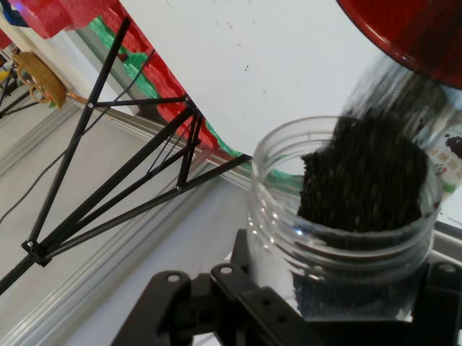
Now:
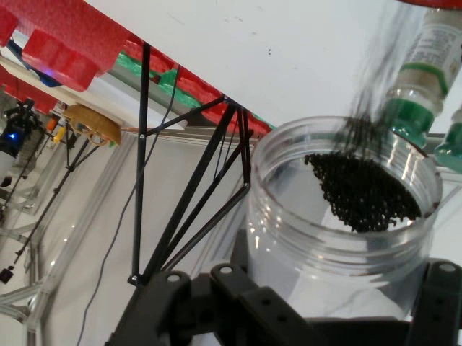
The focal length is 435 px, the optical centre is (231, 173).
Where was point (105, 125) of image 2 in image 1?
[53, 84]
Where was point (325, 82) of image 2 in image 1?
[287, 115]
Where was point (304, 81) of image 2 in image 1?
[268, 107]
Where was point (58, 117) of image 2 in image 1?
[5, 60]
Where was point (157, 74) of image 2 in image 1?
[126, 52]
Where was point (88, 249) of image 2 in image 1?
out of view
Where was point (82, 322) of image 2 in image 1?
out of view
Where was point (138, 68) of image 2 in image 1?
[109, 39]
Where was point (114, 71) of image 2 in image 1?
[83, 33]
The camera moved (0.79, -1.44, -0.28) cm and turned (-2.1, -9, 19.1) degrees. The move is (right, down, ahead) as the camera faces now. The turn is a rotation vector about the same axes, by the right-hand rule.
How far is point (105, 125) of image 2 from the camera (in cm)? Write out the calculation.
Match in image 1: (53, 84)
Lens distortion: small
Without the rotation = (53, 84) rotated by (2.1, 9, -19.1) degrees = (106, 122)
Disparity in y = 122 - 125 = -3 px, too small to triangulate
Depth ≈ 193.4 cm
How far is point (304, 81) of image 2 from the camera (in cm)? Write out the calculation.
Match in image 1: (268, 107)
Lens distortion: small
Without the rotation = (268, 107) rotated by (2.1, 9, -19.1) degrees = (310, 69)
Disparity in y = 69 - 81 = -12 px
Pixels from centre = 69 - 173 = -104 px
Depth = (focal length × move down - pixels from centre × move ahead) / disparity = (435 × (-1.44) - (-104) × (-0.28)) / (-12) = (-626.4 - 29.12) / (-12) = -655.52 / (-12) = 54.6 cm
